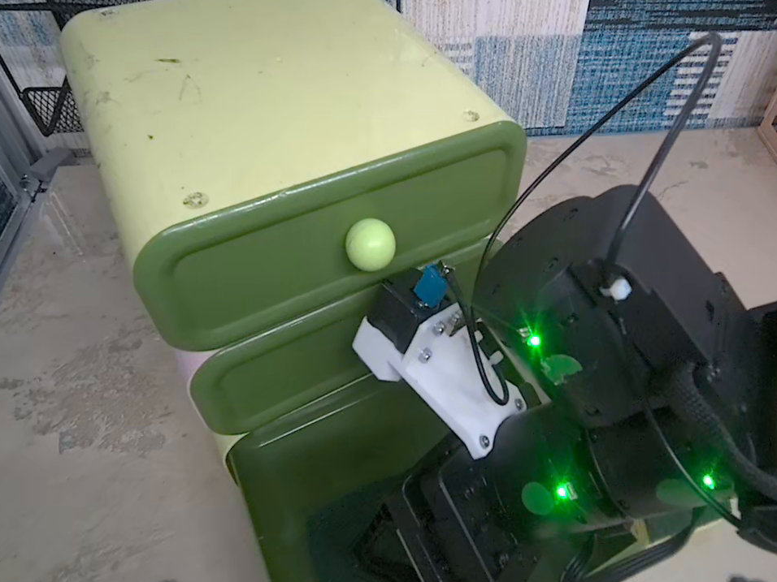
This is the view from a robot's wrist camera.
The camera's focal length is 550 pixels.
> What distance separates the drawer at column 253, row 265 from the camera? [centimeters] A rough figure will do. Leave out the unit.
25
